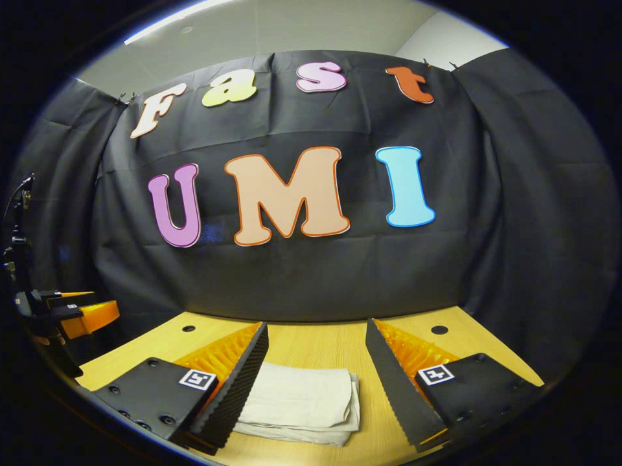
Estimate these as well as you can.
[request] Could you estimate how far the wall at pixel column 319, row 285 is from the camera? Reply in plain English.
[reply] Roughly 23.6 in.
[request] Please give distance of the desk at pixel column 468, row 343 from the wall at pixel column 319, row 285. Reply in plain English.
[reply] The distance is about 19.3 in.
[request] distance from camera to the desk at pixel column 468, row 343? Reply in plain English.
[reply] Roughly 14.0 in from the viewpoint.
[request] Using depth, how far is the surface at column 422, row 226 from the surface at column 388, row 118? Reply in plain English.
[reply] Best guess: 15.0 in.
